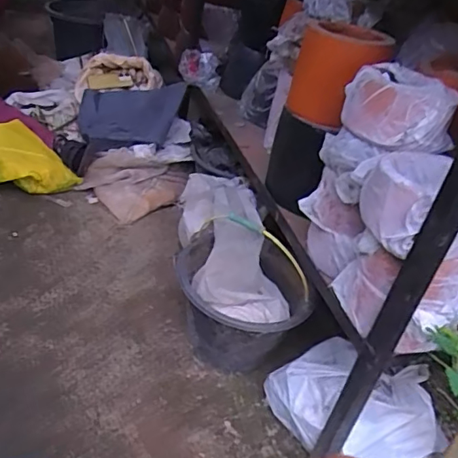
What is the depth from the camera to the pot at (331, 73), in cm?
99.1
